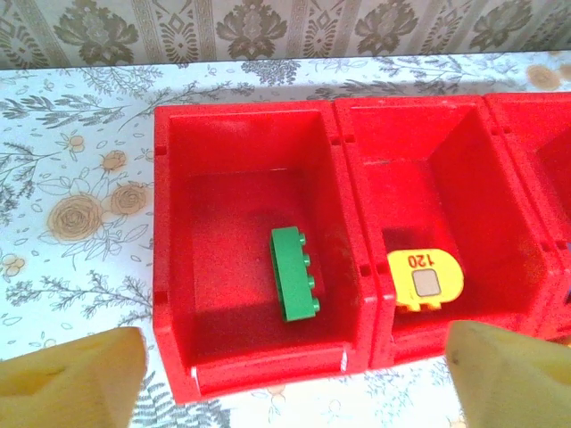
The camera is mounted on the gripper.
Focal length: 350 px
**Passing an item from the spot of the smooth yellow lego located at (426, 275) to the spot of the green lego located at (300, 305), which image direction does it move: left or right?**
left

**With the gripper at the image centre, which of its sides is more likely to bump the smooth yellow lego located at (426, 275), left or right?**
right

